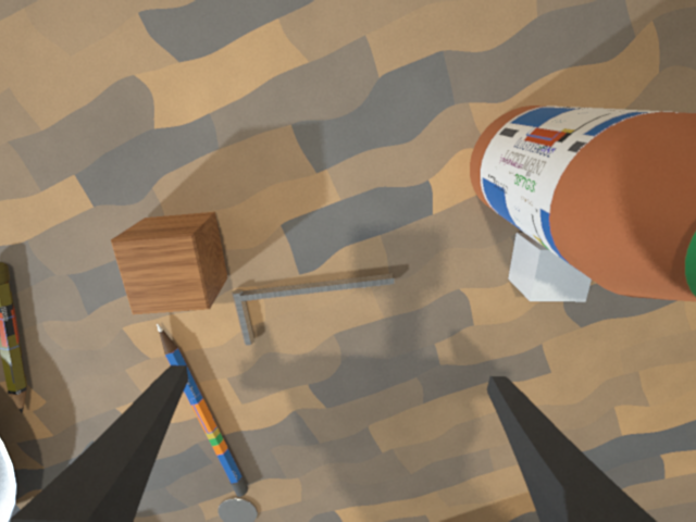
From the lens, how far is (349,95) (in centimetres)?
17.6

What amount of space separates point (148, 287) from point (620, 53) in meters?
0.216

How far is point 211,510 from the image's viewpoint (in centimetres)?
26.7

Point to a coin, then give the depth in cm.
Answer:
(237,510), 26.5 cm

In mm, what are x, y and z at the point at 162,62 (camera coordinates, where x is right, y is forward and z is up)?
(-78, 168, 83)

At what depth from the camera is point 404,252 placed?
0.669 ft

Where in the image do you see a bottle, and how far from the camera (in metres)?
[643,201], 0.096 metres

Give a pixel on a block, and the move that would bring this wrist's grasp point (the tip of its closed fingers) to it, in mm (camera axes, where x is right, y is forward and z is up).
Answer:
[171,263], offset (-69, 44, 33)

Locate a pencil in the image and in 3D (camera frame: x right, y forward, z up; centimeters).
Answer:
[204, 418], at (-8.2, 22.9, -8.9)

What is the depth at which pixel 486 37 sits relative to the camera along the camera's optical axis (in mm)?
171

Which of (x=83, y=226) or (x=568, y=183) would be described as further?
(x=83, y=226)

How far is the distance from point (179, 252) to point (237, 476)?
16.0cm

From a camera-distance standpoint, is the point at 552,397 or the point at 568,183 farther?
the point at 552,397

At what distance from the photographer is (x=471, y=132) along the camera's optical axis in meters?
0.184

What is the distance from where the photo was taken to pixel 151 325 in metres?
0.214

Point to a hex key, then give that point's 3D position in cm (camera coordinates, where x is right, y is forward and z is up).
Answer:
(296, 290), at (-2.6, 20.4, -1.5)

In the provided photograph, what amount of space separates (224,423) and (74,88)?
0.191m

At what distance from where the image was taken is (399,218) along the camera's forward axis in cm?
19.7

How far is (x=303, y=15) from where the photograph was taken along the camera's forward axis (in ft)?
0.539

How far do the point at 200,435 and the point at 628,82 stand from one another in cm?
28.0

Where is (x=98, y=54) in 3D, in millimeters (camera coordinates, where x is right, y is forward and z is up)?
(-105, 165, 87)
